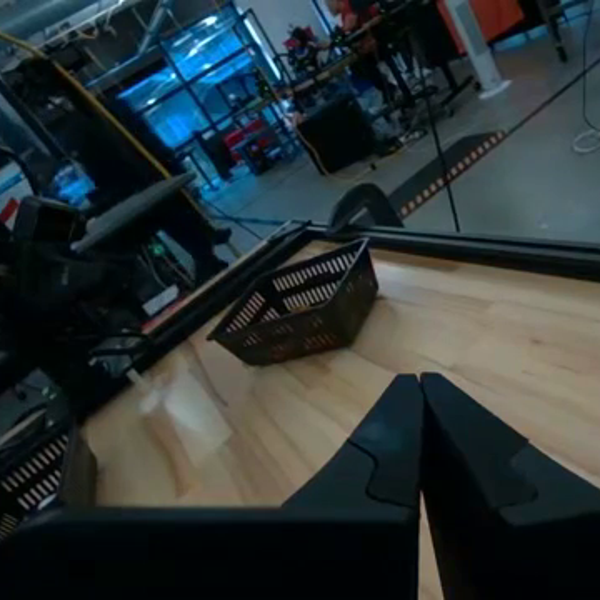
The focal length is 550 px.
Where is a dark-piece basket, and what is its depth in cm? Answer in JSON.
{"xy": [300, 314], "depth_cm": 47.1}
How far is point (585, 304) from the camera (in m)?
0.366
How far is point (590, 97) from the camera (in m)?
3.436
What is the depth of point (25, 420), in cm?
81.3
